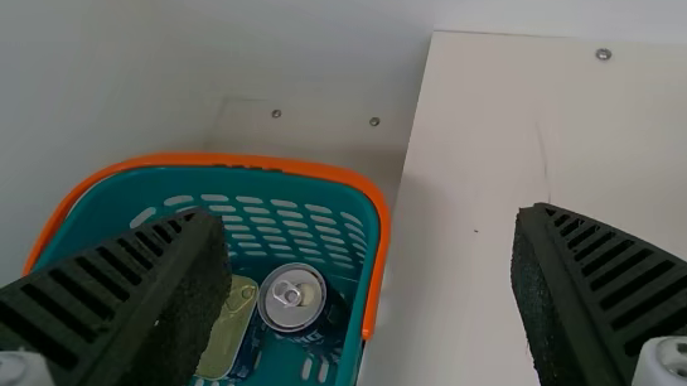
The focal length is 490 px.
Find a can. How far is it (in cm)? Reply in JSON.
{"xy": [300, 308], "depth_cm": 37.6}
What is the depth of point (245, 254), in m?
0.54
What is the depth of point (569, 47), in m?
0.48
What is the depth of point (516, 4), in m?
0.46
